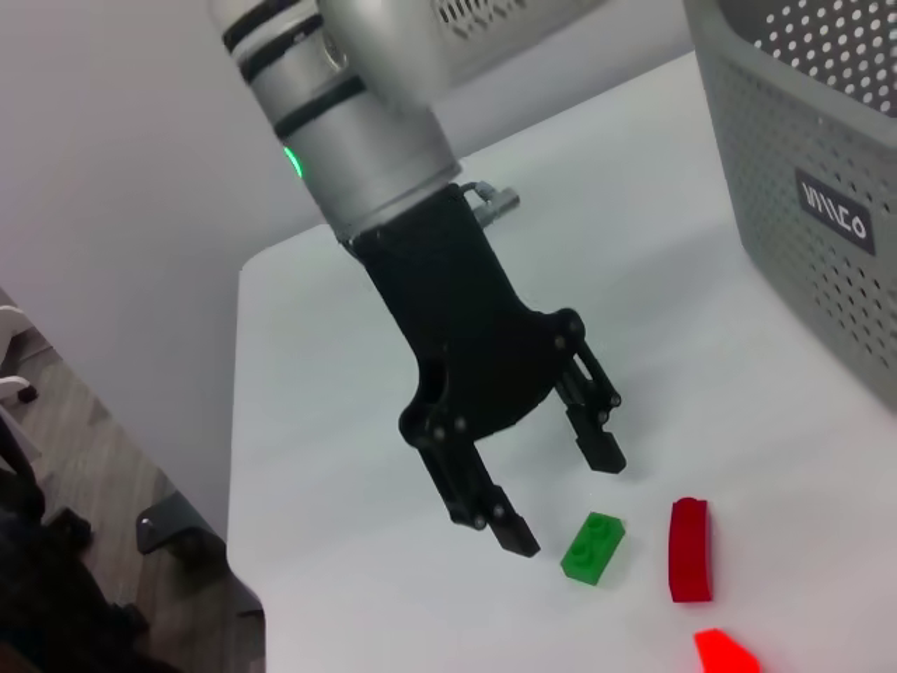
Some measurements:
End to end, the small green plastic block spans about 0.03 metres.
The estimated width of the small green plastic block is 0.02 metres.
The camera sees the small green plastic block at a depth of 0.38 metres.
